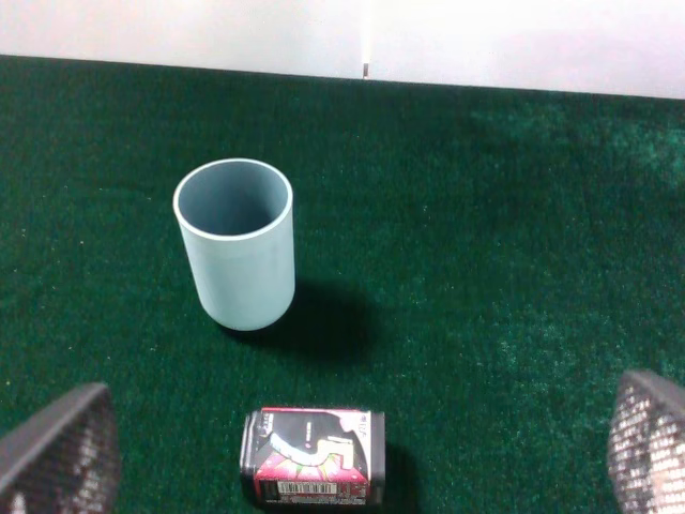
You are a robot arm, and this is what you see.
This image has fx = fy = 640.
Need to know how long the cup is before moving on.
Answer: About 11.4 centimeters.
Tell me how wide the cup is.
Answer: About 6.7 centimeters.
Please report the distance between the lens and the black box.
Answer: About 34.9 centimeters.
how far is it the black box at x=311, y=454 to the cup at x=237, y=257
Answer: About 12.0 centimeters.
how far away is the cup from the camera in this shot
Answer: About 38.0 centimeters.
